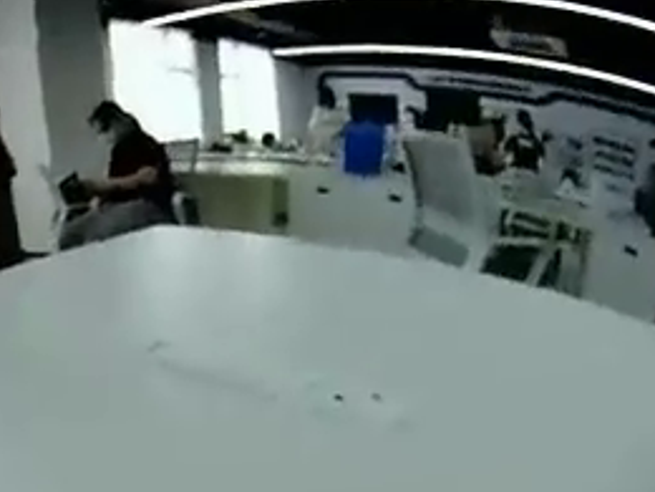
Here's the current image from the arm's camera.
How far back from the lens is the surface at x=547, y=415 in mm? Number only. 438
Is the surface at x=568, y=372 less than 400 millimetres from the camera? No.
What's the depth of the surface at x=404, y=145 in this frame in mm? Number only. 2122
Identify the one closer to the camera: the surface at x=510, y=447 or the surface at x=44, y=215. surface at x=510, y=447
What depth would a depth sensor at the camera report for the surface at x=21, y=422 in mm? Number only. 340
